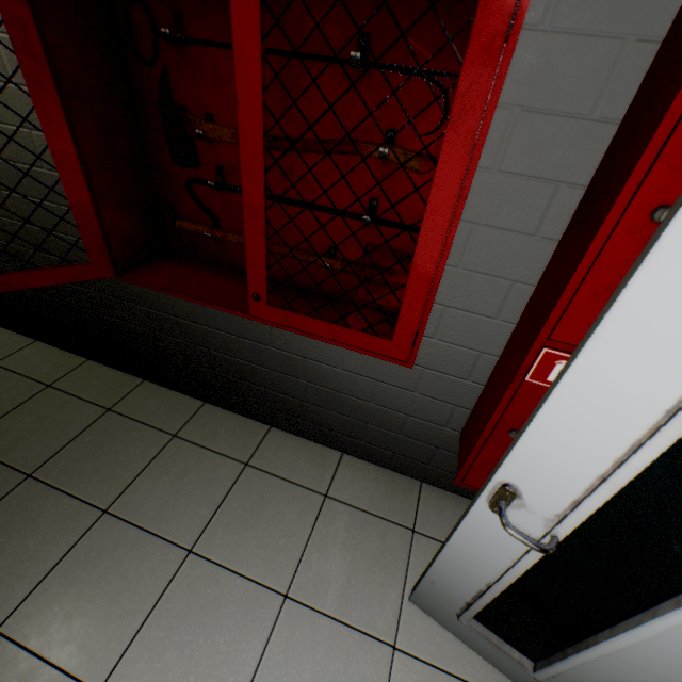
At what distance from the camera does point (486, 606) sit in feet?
4.19

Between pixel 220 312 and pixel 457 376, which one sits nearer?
pixel 457 376

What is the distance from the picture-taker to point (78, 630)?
1.36m

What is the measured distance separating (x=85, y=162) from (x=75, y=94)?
0.66 feet

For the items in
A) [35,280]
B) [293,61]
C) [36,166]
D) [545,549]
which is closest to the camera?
[545,549]

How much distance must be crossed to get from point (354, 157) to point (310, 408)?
1.34m

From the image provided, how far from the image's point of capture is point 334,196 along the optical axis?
127 centimetres

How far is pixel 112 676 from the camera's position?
127 cm

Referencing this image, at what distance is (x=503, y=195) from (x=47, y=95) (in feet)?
4.78

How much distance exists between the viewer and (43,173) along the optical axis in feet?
5.50

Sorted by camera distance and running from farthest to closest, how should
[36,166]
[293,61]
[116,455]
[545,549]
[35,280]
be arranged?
[116,455] > [36,166] > [35,280] > [293,61] > [545,549]

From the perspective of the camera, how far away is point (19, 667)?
1264mm

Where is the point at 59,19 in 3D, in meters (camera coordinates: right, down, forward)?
(-0.84, -0.96, 1.02)

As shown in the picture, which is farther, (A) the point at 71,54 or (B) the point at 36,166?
(B) the point at 36,166

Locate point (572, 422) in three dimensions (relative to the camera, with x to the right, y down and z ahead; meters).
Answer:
(0.50, 0.18, 0.74)

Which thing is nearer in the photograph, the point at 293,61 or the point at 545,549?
the point at 545,549

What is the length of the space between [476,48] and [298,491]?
196cm

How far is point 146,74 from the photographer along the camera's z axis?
48.9 inches

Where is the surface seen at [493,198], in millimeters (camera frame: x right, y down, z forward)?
(498, -463, 1110)

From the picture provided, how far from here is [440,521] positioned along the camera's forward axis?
73.5 inches

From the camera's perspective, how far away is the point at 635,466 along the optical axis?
69 centimetres

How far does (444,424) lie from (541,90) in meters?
1.37

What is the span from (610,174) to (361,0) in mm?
820
